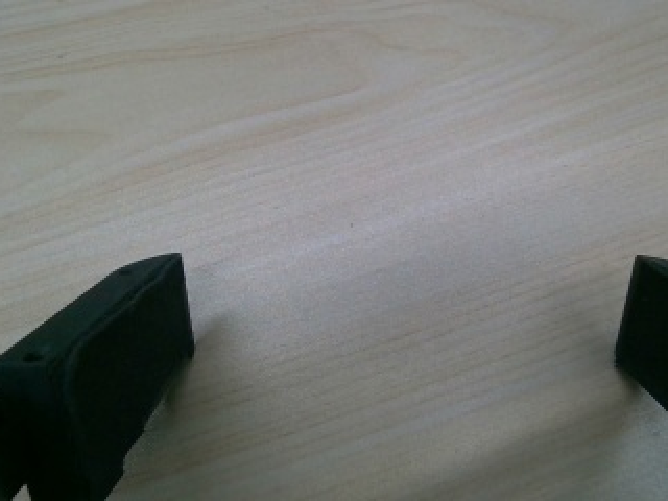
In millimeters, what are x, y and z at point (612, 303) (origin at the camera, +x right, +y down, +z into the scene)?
(65, 13, 102)

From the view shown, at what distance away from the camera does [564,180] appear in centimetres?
11.6

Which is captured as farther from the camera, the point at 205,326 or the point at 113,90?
the point at 113,90

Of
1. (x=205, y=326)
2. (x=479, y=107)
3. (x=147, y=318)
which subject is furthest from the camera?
(x=479, y=107)

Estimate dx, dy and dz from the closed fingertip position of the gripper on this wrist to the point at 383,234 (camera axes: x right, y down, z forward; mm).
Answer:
(-5, -11, 1)

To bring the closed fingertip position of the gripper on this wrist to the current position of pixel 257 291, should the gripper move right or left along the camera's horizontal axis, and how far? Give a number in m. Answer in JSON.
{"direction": "left", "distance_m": 0.035}

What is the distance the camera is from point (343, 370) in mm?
100

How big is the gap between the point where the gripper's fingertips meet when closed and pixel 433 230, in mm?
15

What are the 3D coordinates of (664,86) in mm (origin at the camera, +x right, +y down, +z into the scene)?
(99, -49, 128)

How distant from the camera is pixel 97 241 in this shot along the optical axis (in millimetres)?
118

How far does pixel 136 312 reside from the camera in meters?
0.073

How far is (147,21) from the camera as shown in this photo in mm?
151

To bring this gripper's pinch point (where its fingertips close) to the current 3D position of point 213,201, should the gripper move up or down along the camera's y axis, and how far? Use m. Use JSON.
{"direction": "up", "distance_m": 0.020}

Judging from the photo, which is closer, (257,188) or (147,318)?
(147,318)

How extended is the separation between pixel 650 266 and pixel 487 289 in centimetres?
3.7

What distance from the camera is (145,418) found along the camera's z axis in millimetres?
75

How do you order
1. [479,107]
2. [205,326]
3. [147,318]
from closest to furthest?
[147,318], [205,326], [479,107]

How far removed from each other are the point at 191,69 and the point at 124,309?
96mm

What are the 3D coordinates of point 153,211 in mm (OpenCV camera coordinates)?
(-46, -10, 120)

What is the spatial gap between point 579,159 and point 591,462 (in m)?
0.076

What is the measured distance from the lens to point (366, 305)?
0.347ft

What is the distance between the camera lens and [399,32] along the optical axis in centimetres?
14.3

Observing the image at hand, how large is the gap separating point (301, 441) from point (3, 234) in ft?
0.304

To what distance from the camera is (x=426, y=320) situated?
0.103 m

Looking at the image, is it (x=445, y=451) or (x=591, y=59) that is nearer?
(x=445, y=451)

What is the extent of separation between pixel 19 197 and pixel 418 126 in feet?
0.358
